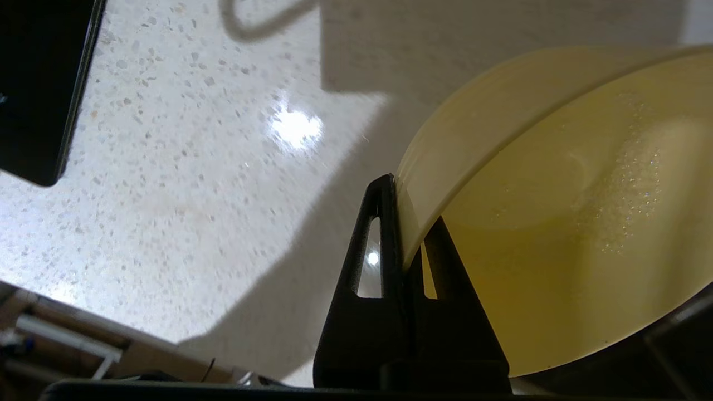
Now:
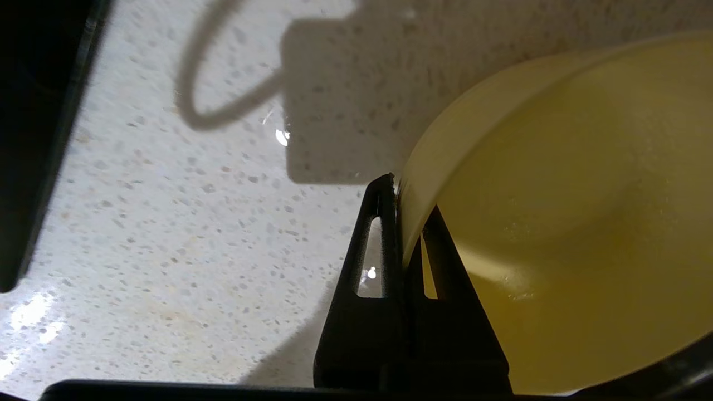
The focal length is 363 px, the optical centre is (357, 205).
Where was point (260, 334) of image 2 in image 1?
[259, 225]
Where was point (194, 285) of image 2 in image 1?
[201, 177]
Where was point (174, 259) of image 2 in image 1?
[184, 153]
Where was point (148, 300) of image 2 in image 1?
[164, 195]
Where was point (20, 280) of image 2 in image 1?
[59, 178]
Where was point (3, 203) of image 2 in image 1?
[46, 102]
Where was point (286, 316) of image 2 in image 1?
[279, 206]
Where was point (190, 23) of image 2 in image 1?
out of view
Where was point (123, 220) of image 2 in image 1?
[141, 116]
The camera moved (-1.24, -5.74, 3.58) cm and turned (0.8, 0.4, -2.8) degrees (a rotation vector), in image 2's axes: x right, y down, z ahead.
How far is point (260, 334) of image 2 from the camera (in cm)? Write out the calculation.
Match in image 1: (259, 225)
Lens distortion: small
Without the rotation = (259, 225) rotated by (-0.8, -0.4, 2.8) degrees = (255, 225)
Parallax in y = 225 − 334 = -109 px
Pixels from centre = 225 − 205 = 20 px
Depth = (focal length × move down − pixels from centre × move ahead) ÷ parallax = (363 × (-5.74) − 20 × 3.58) ÷ (-109) = (-2083.62 − 71.6) ÷ (-109) = -2155.22 ÷ (-109) = 19.8 cm
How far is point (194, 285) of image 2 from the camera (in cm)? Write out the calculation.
Match in image 1: (201, 177)
Lens distortion: small
Without the rotation = (201, 177) rotated by (-0.8, -0.4, 2.8) degrees = (200, 174)
Parallax in y = 174 − 285 = -111 px
Pixels from centre = 174 − 205 = -31 px
Depth = (focal length × move down − pixels from centre × move ahead) ÷ parallax = (363 × (-5.74) − (-31) × 3.58) ÷ (-111) = (-2083.62 − (-110.98)) ÷ (-111) = -1972.64 ÷ (-111) = 17.8 cm
